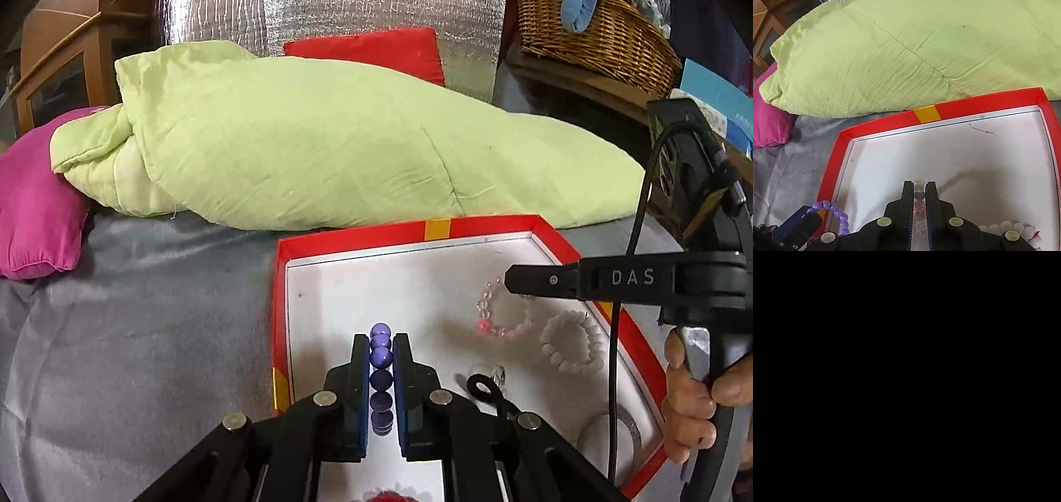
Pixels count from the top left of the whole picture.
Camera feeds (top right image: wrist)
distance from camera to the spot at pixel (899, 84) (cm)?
20.9 cm

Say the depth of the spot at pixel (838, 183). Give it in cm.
23.7 cm

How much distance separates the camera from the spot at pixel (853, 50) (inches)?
7.8 in

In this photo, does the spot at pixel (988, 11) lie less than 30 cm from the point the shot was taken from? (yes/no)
yes

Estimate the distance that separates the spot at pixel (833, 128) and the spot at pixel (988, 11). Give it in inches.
14.1 in

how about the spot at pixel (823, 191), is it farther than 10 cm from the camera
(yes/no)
yes

